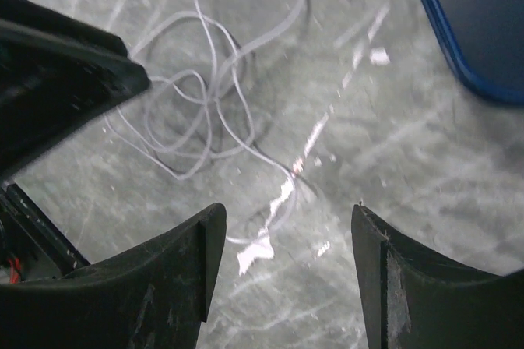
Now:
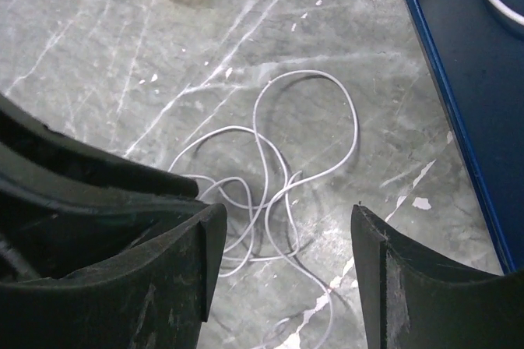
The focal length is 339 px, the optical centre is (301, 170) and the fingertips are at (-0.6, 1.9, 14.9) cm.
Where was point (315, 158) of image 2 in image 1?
[265, 31]
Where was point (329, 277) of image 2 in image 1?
[292, 160]
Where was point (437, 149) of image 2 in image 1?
out of view
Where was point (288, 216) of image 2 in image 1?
[242, 101]
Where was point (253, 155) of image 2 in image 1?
[204, 44]
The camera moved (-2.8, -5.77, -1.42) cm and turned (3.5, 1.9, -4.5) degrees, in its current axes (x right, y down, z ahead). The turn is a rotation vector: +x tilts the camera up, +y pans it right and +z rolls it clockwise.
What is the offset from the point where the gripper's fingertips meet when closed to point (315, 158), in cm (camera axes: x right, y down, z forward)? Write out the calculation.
Same point in image 1: (265, 31)
Lens distortion: small
Corrected for the turn = (265, 31) rotated by (-3.5, -1.9, 4.5) degrees = (265, 51)
Shift in y = 51 - 158 = -107 px
Pixels from centre = 51 - 170 = -119 px
Depth = (focal length · move down - pixels from centre · move ahead) / shift = (339 · (-5.77) - (-119) · (-1.42)) / (-107) = (-1956.03 - 168.98) / (-107) = -2125.01 / (-107) = 19.9 cm
Right of the camera = (x - centre x) · depth / focal length = (315 - 301) · 19.9 / 339 = 0.8 cm
Down from the camera = (y - centre y) · depth / focal length = (158 - 170) · 19.9 / 339 = -0.7 cm
From the fingertips = (right, down, depth) - fingertips = (0.8, -0.7, 19.9) - (-0.6, 1.9, 14.9) = (1.4, -2.6, 5.0) cm
Is that point where the fingertips would close? no
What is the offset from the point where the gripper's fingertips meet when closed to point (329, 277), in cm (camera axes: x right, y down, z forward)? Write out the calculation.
Same point in image 1: (292, 160)
Lens distortion: small
Corrected for the turn = (292, 160) rotated by (-3.5, -1.9, 4.5) degrees = (281, 180)
Shift in y = 180 - 277 = -97 px
Pixels from centre = 180 - 170 = 10 px
Depth = (focal length · move down - pixels from centre · move ahead) / shift = (339 · (-5.77) - 10 · (-1.42)) / (-97) = (-1956.03 - (-14.2)) / (-97) = -1941.83 / (-97) = 20.0 cm
Right of the camera = (x - centre x) · depth / focal length = (329 - 301) · 20.0 / 339 = 1.7 cm
Down from the camera = (y - centre y) · depth / focal length = (277 - 170) · 20.0 / 339 = 6.3 cm
From the fingertips = (right, down, depth) - fingertips = (1.7, 6.3, 20.0) - (-0.6, 1.9, 14.9) = (2.3, 4.4, 5.1) cm
Is that point where the fingertips would close? no
